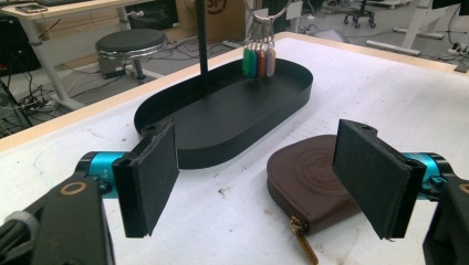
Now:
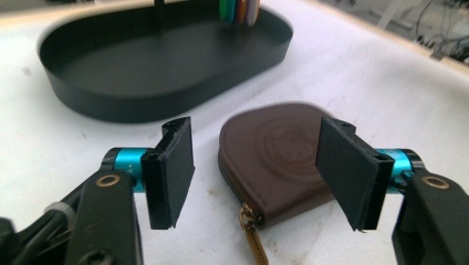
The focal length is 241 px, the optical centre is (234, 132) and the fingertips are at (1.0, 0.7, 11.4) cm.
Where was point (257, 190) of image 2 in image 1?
[300, 205]
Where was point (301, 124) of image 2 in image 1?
[329, 151]
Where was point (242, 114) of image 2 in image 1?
[281, 150]
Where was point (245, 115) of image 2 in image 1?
[283, 150]
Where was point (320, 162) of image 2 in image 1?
[338, 168]
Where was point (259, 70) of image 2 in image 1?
[290, 113]
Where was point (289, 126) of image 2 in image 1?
[319, 154]
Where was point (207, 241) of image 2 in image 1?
[269, 247]
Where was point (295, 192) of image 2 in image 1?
[331, 203]
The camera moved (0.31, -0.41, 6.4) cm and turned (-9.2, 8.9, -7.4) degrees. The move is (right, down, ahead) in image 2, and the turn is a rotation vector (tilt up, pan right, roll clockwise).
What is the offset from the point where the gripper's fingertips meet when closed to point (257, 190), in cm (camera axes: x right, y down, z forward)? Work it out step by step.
Match in image 1: (300, 205)
Lens distortion: small
Corrected for the turn = (300, 205) rotated by (9.2, -8.9, 7.4) degrees = (253, 168)
Disparity in y = 168 − 190 = -22 px
Pixels from centre = 168 − 132 = 36 px
Depth = (focal length × move down − pixels from centre × move ahead) ÷ disparity = (241 × (-0.41) − 36 × 6.4) ÷ (-22) = (-98.81 − 230.4) ÷ (-22) = -329.21 ÷ (-22) = 15.0 cm
Right of the camera = (x − centre x) × depth ÷ focal length = (257 − 234) × 15.0 ÷ 241 = 1.4 cm
Down from the camera = (y − centre y) × depth ÷ focal length = (190 − 132) × 15.0 ÷ 241 = 3.6 cm
Offset = (right, down, depth) − fingertips = (1.4, 3.6, 15.0) − (1.0, 0.7, 11.4) = (0.4, 2.9, 3.6) cm
Is that point where the fingertips would close? no
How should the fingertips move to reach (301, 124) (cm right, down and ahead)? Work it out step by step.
Match in image 1: (329, 151)
Lens distortion: small
Corrected for the turn = (329, 151) rotated by (9.2, -8.9, 7.4) degrees = (287, 121)
Disparity in x = 287 − 301 = -14 px
Pixels from centre = 287 − 234 = 53 px
Depth = (focal length × move right − pixels from centre × move ahead) ÷ disparity = (241 × 0.31 − 53 × 6.4) ÷ (-14) = (74.71 − 339.2) ÷ (-14) = -264.49 ÷ (-14) = 18.9 cm
Right of the camera = (x − centre x) × depth ÷ focal length = (301 − 234) × 18.9 ÷ 241 = 5.3 cm
Down from the camera = (y − centre y) × depth ÷ focal length = (124 − 132) × 18.9 ÷ 241 = -0.6 cm
Offset = (right, down, depth) − fingertips = (5.3, -0.6, 18.9) − (1.0, 0.7, 11.4) = (4.3, -1.3, 7.5) cm
Is that point where the fingertips would close? no
